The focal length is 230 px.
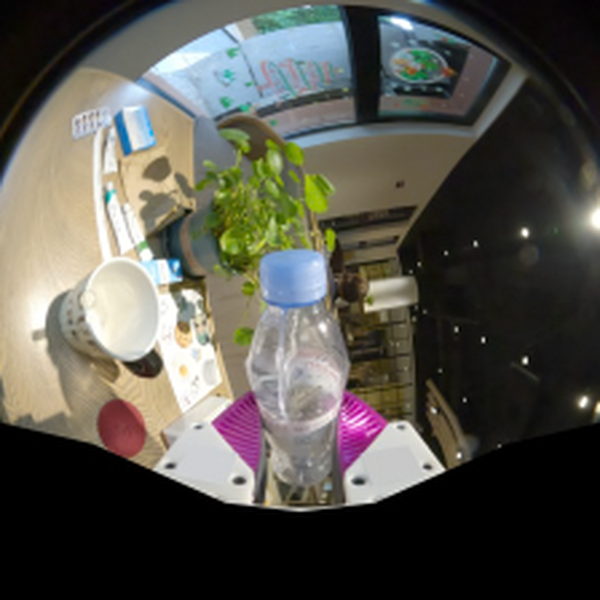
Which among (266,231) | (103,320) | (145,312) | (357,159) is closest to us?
(103,320)

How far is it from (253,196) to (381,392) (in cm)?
664.4

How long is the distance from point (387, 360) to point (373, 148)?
18.029ft

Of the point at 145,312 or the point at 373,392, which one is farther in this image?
the point at 373,392

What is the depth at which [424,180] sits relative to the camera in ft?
7.14

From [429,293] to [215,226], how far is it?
17.058 feet

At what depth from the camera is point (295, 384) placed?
9.1 centimetres

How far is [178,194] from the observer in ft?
1.14

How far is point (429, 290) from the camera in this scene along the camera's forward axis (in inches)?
181.01

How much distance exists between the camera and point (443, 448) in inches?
136.31

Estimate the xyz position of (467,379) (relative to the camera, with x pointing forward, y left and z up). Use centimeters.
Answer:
(307.4, -285.1, -138.0)

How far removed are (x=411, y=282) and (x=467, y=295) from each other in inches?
72.06

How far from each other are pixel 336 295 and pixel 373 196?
1.76 meters

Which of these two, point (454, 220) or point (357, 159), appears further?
point (454, 220)

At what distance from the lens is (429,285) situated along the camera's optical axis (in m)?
4.59

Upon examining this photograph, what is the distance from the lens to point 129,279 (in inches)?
7.06

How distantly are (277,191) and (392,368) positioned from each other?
6.43m

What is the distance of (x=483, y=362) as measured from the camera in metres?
2.55

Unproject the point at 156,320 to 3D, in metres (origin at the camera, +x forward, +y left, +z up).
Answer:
(0.195, 0.140, -0.021)

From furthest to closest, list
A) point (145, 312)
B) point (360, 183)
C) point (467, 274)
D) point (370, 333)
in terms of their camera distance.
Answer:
1. point (370, 333)
2. point (467, 274)
3. point (360, 183)
4. point (145, 312)

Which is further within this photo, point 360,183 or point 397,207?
point 397,207

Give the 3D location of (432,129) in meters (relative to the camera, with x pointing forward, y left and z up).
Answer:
(1.189, -0.999, 1.286)

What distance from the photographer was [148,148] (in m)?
0.28
